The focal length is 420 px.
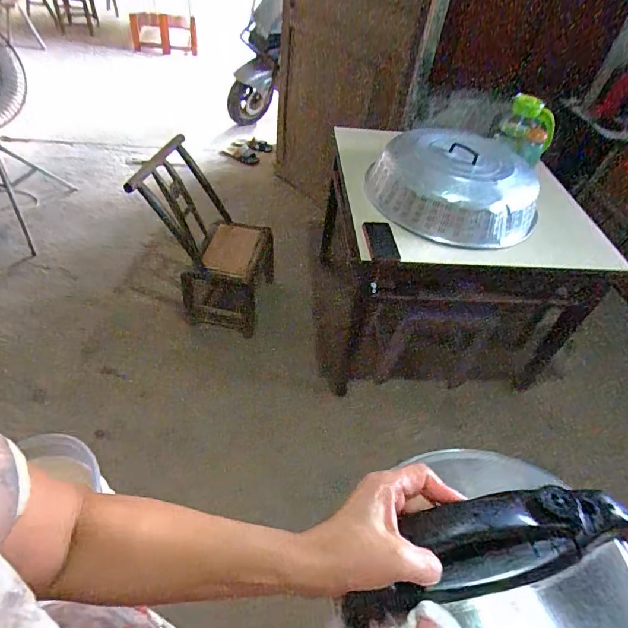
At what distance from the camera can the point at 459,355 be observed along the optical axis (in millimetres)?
1570

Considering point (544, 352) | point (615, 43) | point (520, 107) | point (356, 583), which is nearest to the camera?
point (356, 583)

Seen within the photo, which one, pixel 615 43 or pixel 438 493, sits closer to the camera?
pixel 438 493

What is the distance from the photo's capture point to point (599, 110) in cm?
198.5

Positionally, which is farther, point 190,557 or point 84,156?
point 84,156

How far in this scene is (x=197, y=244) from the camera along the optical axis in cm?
160.8

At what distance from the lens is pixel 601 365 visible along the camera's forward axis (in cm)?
164.9

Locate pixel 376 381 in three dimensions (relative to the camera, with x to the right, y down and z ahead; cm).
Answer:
(24.5, 26.3, 163.5)

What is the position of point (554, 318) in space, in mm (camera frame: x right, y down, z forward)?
(807, 15, 1402)

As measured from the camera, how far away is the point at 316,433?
1.72m

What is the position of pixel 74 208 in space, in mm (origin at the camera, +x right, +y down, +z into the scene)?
(-1165, -515, 2035)

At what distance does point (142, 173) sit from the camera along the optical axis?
4.310 ft

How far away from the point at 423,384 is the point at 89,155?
2.13 meters

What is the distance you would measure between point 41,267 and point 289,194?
4.575ft

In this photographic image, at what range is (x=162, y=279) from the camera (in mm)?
1840

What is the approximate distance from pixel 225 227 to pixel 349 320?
628 millimetres

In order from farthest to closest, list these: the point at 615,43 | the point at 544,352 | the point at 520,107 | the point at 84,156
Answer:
1. the point at 84,156
2. the point at 615,43
3. the point at 544,352
4. the point at 520,107

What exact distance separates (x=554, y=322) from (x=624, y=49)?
4.221 ft

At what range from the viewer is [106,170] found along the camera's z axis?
2.27 m

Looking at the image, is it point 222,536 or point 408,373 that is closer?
point 222,536

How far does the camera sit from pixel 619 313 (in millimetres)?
1637

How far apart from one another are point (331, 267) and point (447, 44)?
140.5cm

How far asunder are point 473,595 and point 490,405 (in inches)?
60.77
